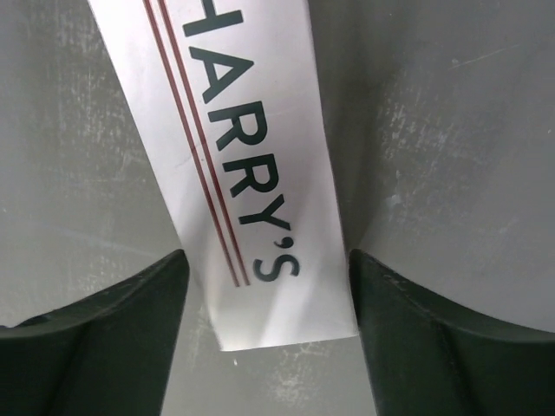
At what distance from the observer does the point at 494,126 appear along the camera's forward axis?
127mm

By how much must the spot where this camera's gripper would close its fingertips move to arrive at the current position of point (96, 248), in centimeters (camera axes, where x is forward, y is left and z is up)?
(1.5, 8.4, 0.2)

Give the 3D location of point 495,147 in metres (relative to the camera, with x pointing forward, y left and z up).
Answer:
(0.130, -0.085, 0.024)

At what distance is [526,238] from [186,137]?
5.80 inches

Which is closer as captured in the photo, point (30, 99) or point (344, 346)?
point (30, 99)

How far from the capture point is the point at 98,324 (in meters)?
0.073

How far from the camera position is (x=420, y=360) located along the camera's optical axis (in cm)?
8.0

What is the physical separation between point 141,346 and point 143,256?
0.074 meters

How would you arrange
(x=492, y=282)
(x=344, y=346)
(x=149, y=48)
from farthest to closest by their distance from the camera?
(x=344, y=346), (x=492, y=282), (x=149, y=48)

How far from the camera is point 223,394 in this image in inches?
8.10

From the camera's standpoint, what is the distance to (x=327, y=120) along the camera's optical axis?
0.427 feet

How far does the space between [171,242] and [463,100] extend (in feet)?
0.444

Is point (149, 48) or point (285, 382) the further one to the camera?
point (285, 382)

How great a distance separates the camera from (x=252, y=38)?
3.48 inches

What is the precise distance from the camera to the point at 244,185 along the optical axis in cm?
10.6

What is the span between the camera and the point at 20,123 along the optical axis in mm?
138

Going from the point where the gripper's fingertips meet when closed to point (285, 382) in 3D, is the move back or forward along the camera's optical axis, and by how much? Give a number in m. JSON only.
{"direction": "forward", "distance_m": 0.048}

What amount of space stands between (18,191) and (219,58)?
0.123 meters

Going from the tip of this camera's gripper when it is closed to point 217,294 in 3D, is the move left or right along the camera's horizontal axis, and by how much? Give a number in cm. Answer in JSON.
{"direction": "left", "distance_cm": 1.9}

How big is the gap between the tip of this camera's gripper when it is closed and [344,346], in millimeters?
73

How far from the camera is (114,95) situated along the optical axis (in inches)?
5.16

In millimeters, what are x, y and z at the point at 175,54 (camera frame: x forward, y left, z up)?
(92, 28, 43)

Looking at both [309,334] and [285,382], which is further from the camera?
[285,382]

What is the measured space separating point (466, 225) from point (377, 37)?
0.086 meters

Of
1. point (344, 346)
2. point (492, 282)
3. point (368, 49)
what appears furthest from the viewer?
point (344, 346)

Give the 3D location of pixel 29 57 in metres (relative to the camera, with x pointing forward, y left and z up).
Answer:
(0.127, 0.093, 0.058)

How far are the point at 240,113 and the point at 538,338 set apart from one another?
84mm
